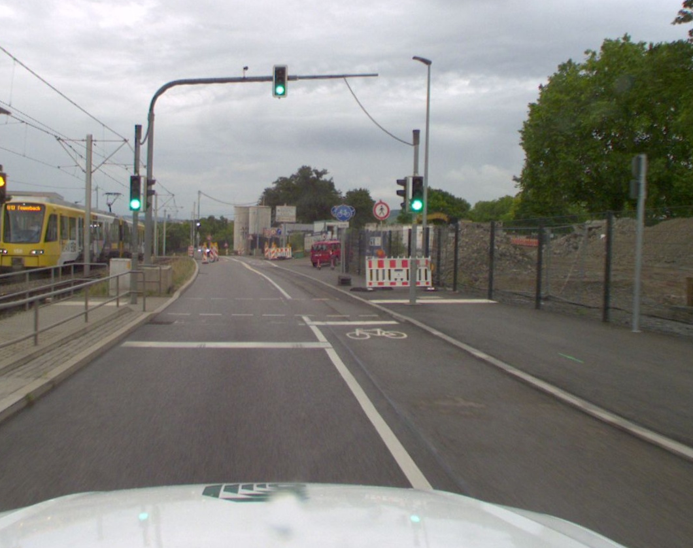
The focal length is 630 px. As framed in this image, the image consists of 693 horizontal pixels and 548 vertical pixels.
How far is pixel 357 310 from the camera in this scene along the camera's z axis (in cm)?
1489

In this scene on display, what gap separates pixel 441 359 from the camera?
851cm

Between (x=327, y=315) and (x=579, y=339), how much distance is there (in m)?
5.20

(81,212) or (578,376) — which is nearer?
(578,376)

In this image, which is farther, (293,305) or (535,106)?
(535,106)

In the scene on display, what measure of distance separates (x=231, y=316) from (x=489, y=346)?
6100 millimetres

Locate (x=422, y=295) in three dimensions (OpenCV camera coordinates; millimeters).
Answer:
(1986, 581, 18540)

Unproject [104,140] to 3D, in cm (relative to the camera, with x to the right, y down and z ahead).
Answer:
(-1315, -708, 3238)

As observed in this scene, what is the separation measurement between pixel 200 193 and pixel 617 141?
48.4 meters

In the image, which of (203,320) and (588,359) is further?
(203,320)

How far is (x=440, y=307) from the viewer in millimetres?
15512

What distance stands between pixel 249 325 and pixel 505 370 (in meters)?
5.39

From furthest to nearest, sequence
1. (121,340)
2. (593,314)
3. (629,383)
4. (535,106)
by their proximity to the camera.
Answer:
(535,106) → (593,314) → (121,340) → (629,383)

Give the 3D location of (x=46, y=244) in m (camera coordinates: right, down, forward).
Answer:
(-13.92, -1.31, 27.42)

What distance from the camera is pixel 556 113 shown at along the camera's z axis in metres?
76.4

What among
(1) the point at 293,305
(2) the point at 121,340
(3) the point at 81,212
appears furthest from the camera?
(3) the point at 81,212

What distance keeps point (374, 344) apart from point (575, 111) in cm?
7314

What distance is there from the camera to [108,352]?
333 inches

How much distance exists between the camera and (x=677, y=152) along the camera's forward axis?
80316 millimetres

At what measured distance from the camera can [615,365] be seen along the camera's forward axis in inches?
317

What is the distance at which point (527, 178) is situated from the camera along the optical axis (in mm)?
81016

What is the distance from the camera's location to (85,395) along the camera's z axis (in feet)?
20.1

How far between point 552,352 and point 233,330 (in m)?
5.10
